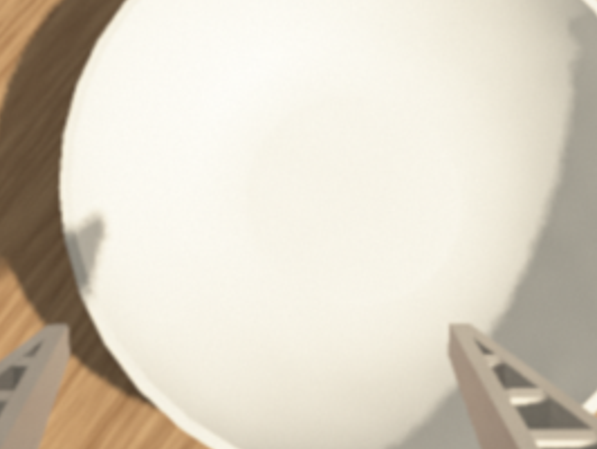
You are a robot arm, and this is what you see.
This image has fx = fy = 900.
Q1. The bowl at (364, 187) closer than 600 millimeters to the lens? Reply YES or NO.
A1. YES

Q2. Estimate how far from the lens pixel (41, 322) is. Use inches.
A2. Approximately 11.0 inches.

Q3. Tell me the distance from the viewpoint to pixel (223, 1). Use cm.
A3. The depth is 27.7 centimeters.

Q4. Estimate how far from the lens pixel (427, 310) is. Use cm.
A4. About 28.1 centimeters.

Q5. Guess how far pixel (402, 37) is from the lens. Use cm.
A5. It's about 29.2 centimeters away.

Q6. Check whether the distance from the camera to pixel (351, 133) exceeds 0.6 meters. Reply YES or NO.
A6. NO

